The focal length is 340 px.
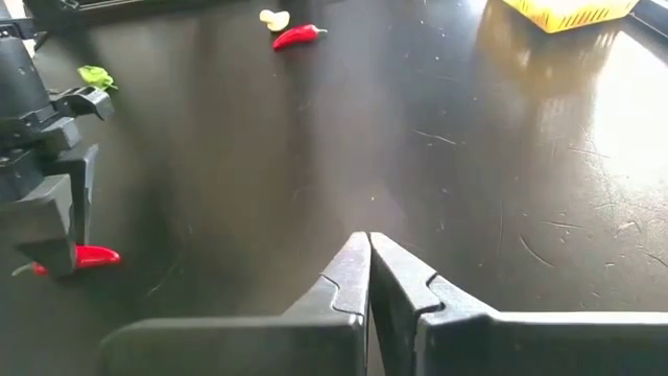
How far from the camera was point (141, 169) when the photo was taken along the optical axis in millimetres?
290

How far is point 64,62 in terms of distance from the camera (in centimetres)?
43.5

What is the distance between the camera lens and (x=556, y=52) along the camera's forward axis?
13.14 inches

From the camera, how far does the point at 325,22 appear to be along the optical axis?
430mm

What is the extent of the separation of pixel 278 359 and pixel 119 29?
60.5 centimetres

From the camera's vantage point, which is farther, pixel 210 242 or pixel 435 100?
pixel 435 100

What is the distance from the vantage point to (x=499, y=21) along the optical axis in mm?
384

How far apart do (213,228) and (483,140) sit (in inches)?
8.56

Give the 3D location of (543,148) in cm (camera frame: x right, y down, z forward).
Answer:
(15.4, -3.0, 25.6)

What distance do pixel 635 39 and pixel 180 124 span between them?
0.457 m

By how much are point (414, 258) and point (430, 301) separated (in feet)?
0.070

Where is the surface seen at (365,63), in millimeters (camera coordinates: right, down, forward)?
(27, -132, 357)

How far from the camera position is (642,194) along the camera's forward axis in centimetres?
22.2

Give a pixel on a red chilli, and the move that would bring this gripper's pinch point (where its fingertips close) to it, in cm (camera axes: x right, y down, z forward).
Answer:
[294,37], offset (-6.4, -19.4, 28.3)

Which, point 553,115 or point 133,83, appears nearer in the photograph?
point 553,115

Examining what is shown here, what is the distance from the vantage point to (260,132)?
0.999ft

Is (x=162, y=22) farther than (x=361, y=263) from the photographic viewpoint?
Yes

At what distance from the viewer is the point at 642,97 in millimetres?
280
